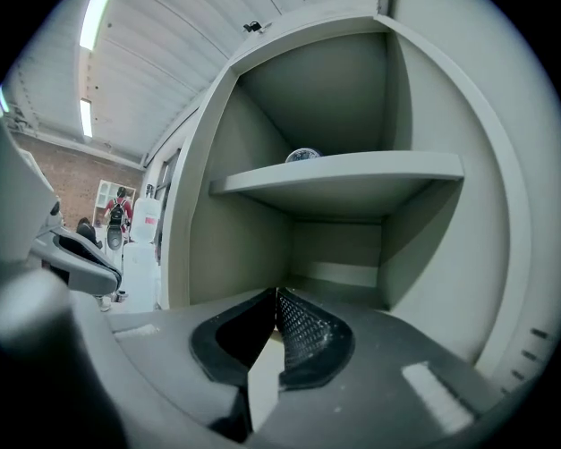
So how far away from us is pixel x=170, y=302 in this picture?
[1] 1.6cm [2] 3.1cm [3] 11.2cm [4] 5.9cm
[3] 11.2cm
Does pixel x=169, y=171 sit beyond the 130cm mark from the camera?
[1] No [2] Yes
[2] Yes
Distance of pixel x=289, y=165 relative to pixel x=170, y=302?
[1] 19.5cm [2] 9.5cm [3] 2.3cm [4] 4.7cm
[1] 19.5cm
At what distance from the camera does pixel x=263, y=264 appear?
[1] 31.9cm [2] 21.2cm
[1] 31.9cm
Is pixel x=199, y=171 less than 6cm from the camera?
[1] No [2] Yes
[1] No
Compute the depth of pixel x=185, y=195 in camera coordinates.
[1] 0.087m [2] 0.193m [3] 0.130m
[3] 0.130m
